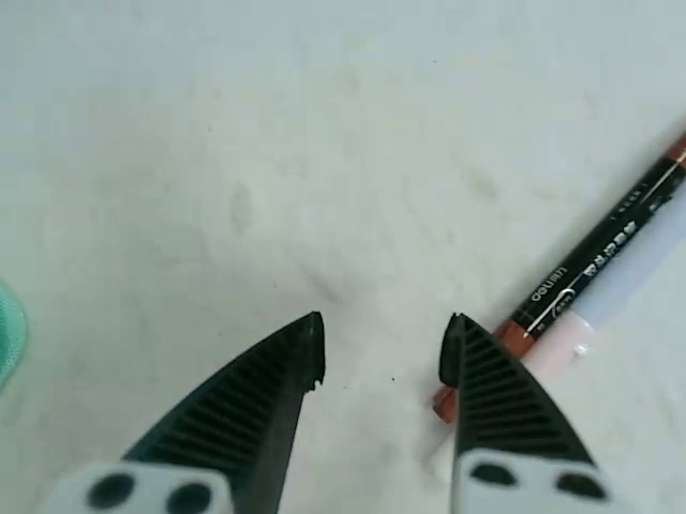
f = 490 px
- Compute the depth of the surface at (536,442) in camera coordinates. Give it in cm.
- 8.4 cm
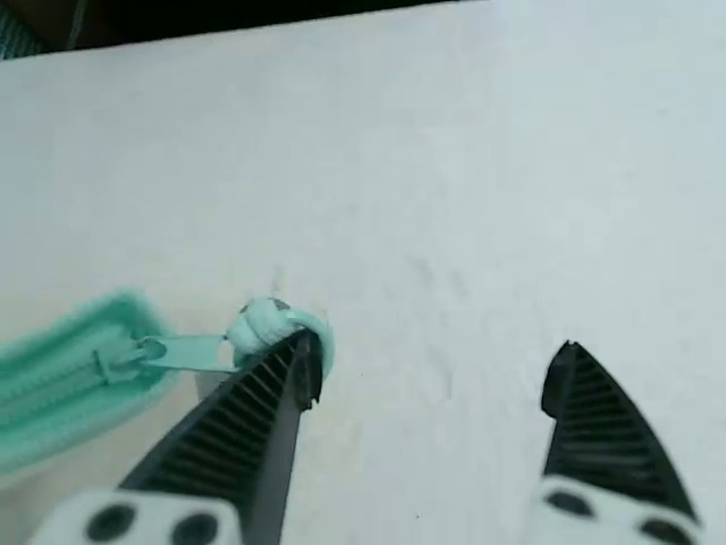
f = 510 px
- Compute the depth of the surface at (506,50) in camera coordinates. Give it in cm.
- 41.3 cm
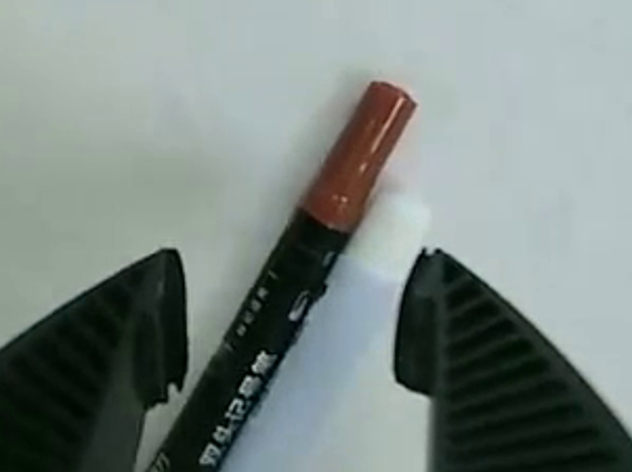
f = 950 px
- Compute the depth of the surface at (303,330) in camera coordinates. Give it in cm.
- 16.9 cm
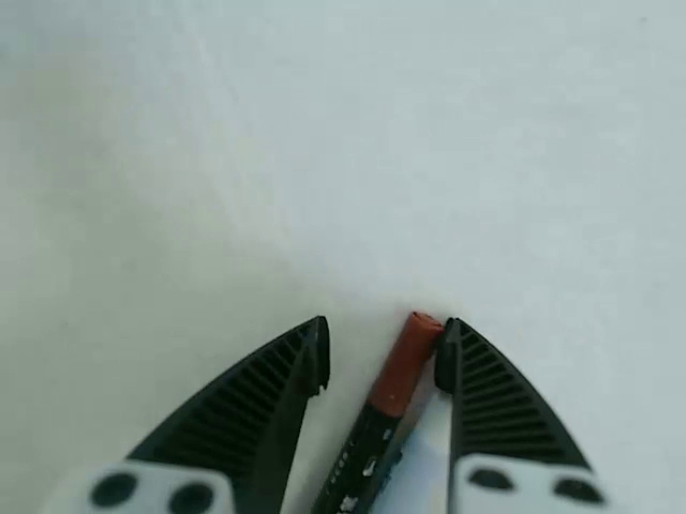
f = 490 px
- Compute the depth of the pen at (399,376) in camera coordinates. Give it in cm.
- 13.5 cm
